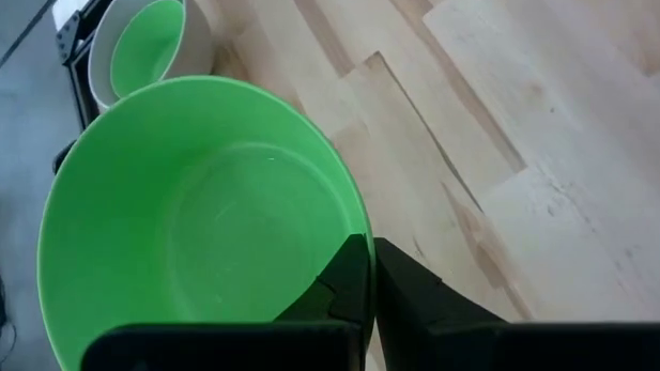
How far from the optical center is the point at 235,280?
5.83 inches

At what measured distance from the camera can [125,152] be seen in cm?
12.9

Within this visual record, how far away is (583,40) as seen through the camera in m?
0.240

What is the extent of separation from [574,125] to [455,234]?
0.367 ft

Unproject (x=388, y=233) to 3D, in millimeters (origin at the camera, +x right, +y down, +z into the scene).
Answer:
(49, 40, 285)

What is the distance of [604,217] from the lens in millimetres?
221

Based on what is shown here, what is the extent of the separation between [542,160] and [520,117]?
0.036 metres

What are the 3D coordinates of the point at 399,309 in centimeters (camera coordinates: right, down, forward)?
(1.5, 2.6, 7.1)

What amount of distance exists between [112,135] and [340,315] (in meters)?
0.108

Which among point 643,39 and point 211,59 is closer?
point 643,39

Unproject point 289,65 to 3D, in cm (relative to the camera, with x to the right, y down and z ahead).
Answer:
(-4.1, -12.1, 35.4)

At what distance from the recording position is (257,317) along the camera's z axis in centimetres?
14.5

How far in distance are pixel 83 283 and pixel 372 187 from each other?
0.214 meters

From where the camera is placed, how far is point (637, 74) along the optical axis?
22.4 cm

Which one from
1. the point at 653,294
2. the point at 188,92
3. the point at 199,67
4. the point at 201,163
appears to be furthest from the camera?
the point at 199,67

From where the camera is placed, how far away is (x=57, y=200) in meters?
0.120

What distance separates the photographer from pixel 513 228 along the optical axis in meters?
0.244

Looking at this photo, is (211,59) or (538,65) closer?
(538,65)

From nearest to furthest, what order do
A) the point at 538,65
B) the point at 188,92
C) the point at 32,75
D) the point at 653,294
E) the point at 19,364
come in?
the point at 188,92 → the point at 653,294 → the point at 538,65 → the point at 19,364 → the point at 32,75

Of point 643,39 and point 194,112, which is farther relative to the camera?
point 643,39

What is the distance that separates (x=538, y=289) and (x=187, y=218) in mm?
228

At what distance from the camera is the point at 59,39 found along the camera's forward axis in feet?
1.753
